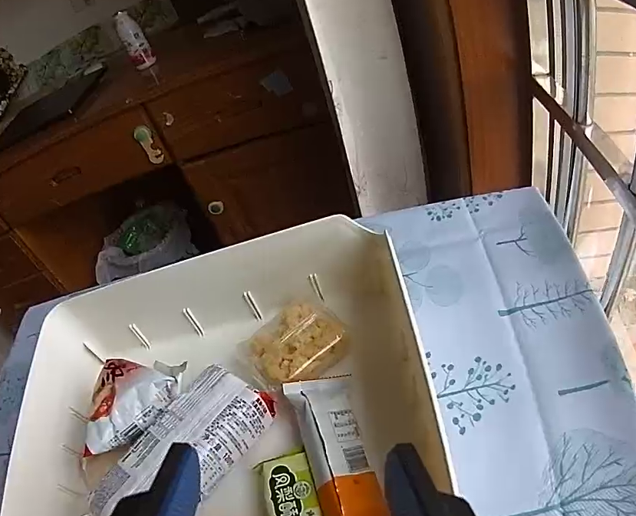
* **which farther the point at (511, 218) or the point at (110, 275):** The point at (110, 275)
* **more distant: the point at (310, 107) or the point at (526, 87):** The point at (310, 107)
* **the point at (398, 31) farther than the point at (400, 507) by:** 483 mm
